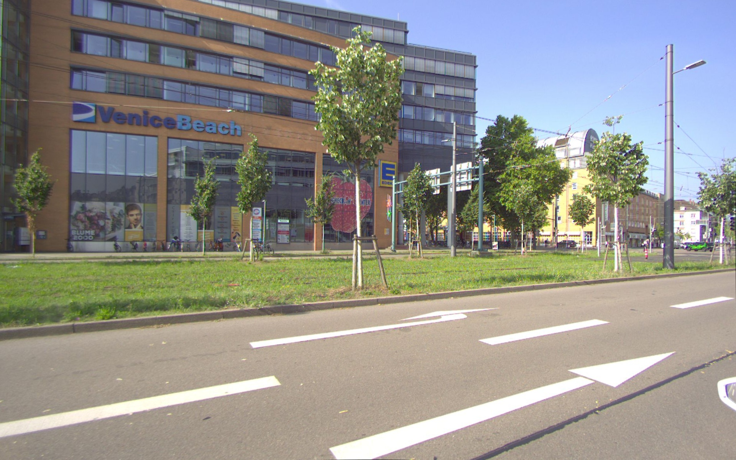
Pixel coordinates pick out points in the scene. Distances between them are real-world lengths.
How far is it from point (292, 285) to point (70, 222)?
33829mm

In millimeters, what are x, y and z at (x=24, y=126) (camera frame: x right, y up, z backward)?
(-29495, 8701, -32117)

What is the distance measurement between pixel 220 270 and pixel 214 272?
0.77 metres

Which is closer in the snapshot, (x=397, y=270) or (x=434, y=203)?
(x=397, y=270)

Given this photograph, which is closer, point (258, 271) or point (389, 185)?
point (258, 271)

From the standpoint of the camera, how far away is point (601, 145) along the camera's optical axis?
49.1ft

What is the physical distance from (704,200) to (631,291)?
16.6 m

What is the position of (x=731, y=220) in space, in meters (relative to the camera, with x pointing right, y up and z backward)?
(28.76, 0.94, -30.07)

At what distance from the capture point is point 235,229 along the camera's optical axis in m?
38.2

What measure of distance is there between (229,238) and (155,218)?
6.73m

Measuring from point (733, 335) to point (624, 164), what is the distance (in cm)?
1035

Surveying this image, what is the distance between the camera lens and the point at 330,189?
1378 inches

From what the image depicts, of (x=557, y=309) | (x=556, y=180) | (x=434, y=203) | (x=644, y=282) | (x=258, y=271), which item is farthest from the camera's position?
(x=434, y=203)

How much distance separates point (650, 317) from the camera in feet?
22.3

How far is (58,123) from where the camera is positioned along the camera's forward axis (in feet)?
108

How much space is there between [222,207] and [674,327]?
37.5 meters

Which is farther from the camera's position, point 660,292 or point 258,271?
point 258,271

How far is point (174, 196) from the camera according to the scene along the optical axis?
3609 centimetres

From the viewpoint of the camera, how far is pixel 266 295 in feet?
25.3

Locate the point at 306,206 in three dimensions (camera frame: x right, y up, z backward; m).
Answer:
(-7.08, 2.79, -41.47)

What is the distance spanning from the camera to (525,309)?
7.27m

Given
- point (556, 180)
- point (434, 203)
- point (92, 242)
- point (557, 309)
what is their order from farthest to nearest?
point (434, 203), point (556, 180), point (92, 242), point (557, 309)

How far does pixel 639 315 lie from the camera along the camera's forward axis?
697 cm
